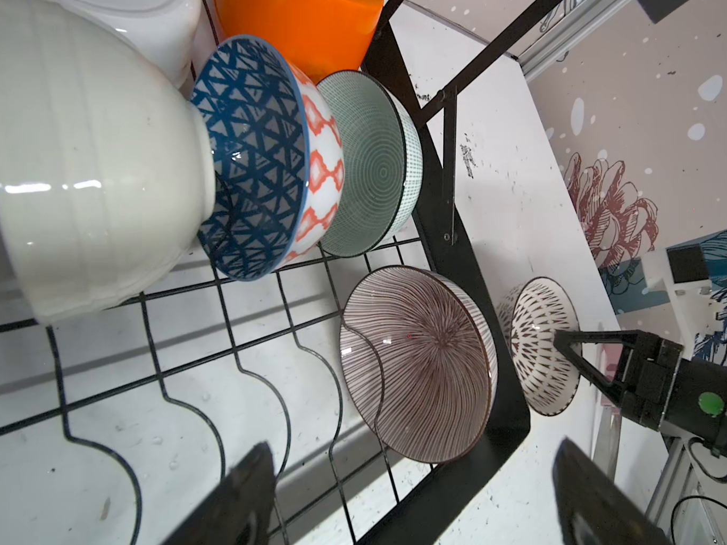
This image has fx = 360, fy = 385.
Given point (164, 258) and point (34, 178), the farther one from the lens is point (164, 258).
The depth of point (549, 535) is 340 millimetres.
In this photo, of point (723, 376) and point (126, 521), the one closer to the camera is point (126, 521).
